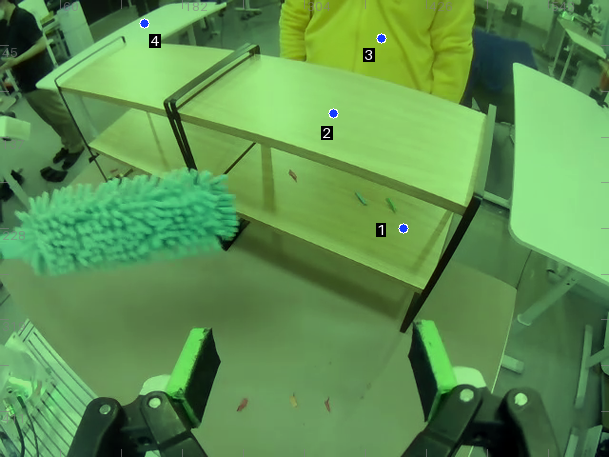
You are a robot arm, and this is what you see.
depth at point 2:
41.6 cm.
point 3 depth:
63.6 cm.
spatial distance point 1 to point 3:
41.9 cm.
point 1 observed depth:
53.0 cm.
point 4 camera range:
169.2 cm.
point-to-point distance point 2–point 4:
201.9 cm.
